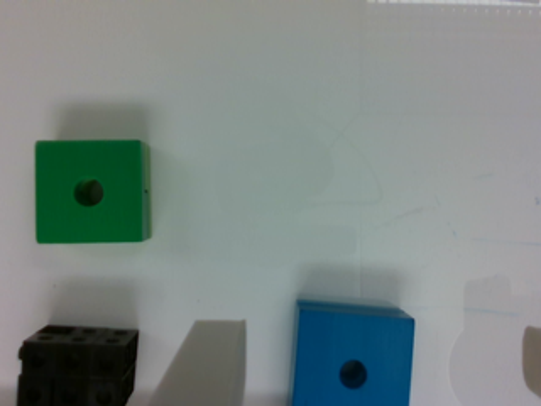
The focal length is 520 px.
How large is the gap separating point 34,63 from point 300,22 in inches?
6.68

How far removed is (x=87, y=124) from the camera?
1.083 feet

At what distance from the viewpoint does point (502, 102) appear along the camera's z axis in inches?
13.47

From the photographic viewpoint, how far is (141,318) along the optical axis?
0.332 meters

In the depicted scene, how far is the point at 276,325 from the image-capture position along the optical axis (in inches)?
13.22

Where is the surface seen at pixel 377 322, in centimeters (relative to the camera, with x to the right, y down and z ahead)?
(6.3, 7.1, 30.8)

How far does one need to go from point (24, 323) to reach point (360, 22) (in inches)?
11.32

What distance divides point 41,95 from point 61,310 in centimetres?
13.6

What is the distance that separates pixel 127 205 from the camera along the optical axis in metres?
0.303

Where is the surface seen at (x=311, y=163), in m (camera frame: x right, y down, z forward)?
(0.026, -0.025, 0.337)

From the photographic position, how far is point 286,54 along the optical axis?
0.336 meters

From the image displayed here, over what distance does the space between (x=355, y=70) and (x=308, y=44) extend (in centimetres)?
3.5

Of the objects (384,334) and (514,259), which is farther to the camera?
(514,259)

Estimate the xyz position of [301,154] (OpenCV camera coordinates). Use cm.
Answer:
(2.0, -3.1, 33.6)

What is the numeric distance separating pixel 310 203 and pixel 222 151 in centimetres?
6.6

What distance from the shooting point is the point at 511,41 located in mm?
342

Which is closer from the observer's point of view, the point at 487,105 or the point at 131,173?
the point at 131,173

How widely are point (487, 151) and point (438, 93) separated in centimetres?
5.0

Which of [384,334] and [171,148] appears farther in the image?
[171,148]

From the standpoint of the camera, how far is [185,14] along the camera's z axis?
0.333m

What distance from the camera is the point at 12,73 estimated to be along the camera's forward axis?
328 mm
